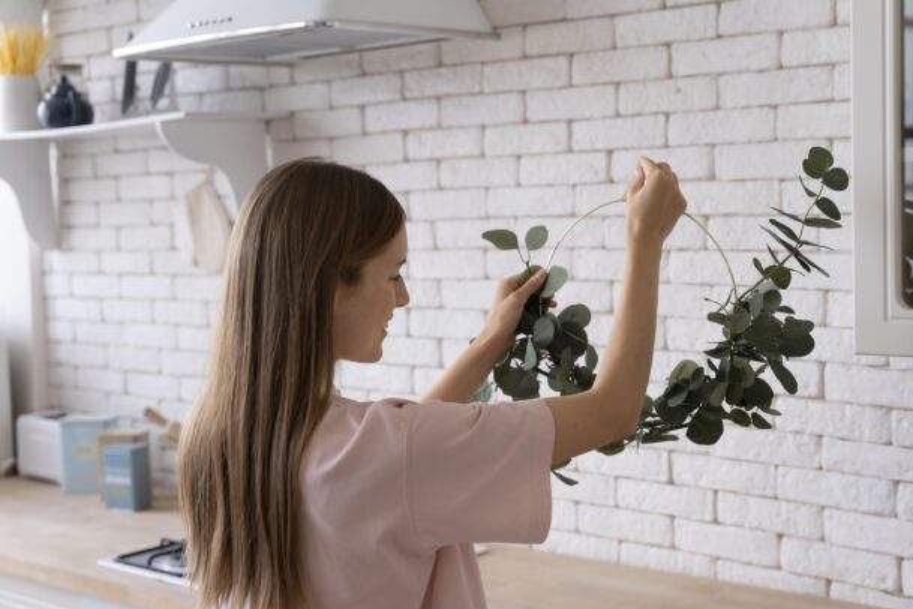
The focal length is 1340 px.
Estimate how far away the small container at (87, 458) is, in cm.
338.5
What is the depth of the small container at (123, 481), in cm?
317.4
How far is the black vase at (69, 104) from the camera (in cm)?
331.8
